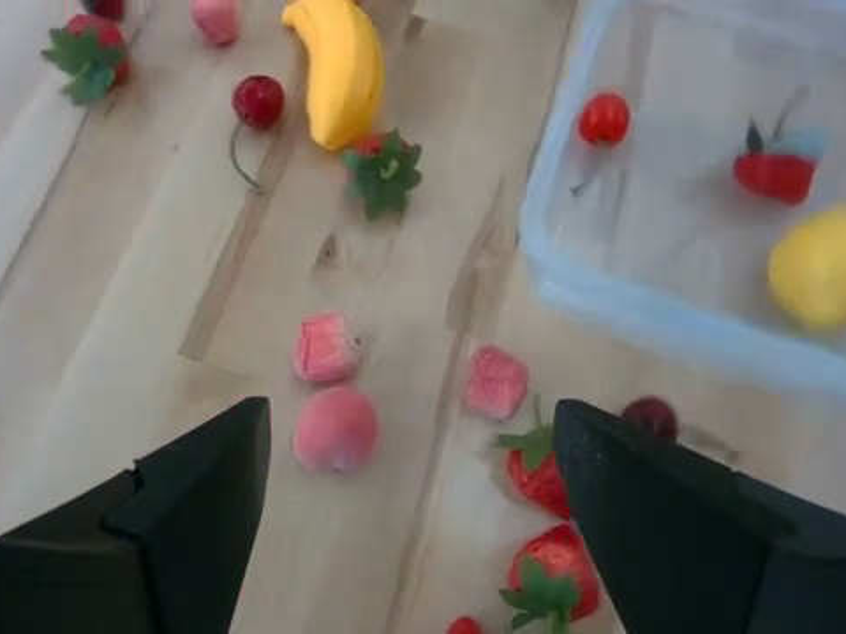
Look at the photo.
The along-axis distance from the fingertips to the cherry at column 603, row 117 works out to 19 cm.
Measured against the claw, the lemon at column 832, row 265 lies right.
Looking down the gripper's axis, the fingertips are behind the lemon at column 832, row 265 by 12 cm.
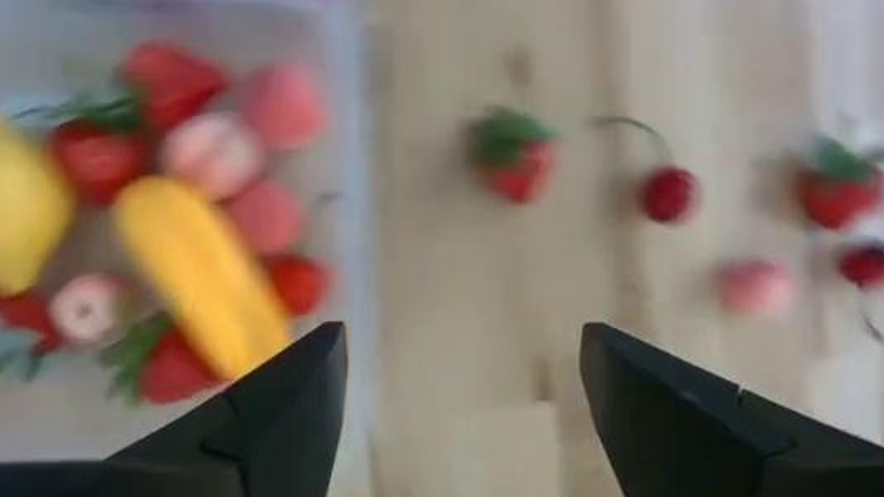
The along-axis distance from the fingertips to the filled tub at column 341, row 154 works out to 14 cm.
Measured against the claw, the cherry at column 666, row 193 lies right.
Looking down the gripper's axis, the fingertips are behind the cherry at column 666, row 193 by 13 cm.
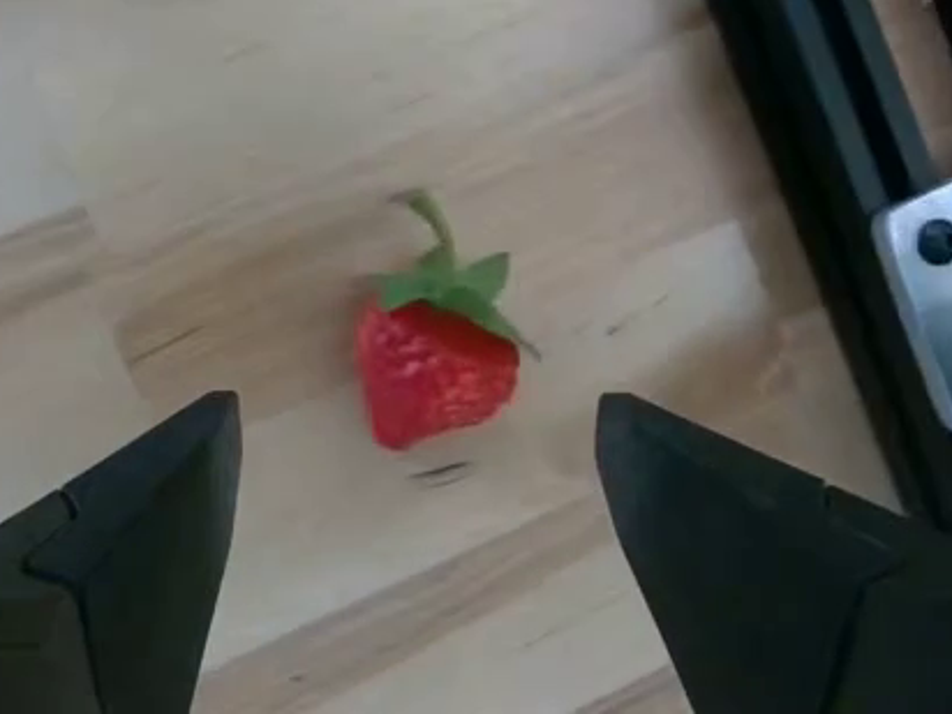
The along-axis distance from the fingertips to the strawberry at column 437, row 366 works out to 3 cm.
